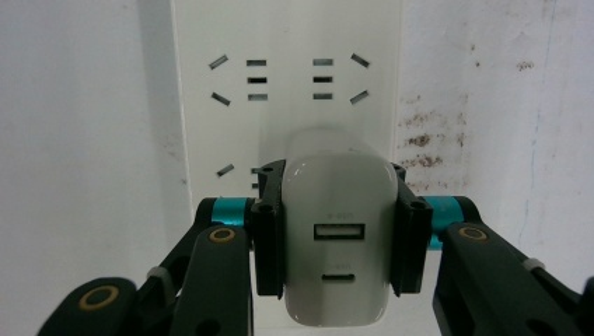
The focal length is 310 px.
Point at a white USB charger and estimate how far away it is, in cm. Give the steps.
Pixel: (339, 242)
Edges: (286, 238), (390, 238)
Span in the image = 390 - 286 = 104 px
Real span ≈ 2.8 cm
Distance from the camera = focal length * real span / span in the image = 310 * 2.8 / 104 = 8.3 cm
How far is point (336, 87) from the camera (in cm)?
11.8
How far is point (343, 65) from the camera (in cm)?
11.6
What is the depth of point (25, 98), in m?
0.14
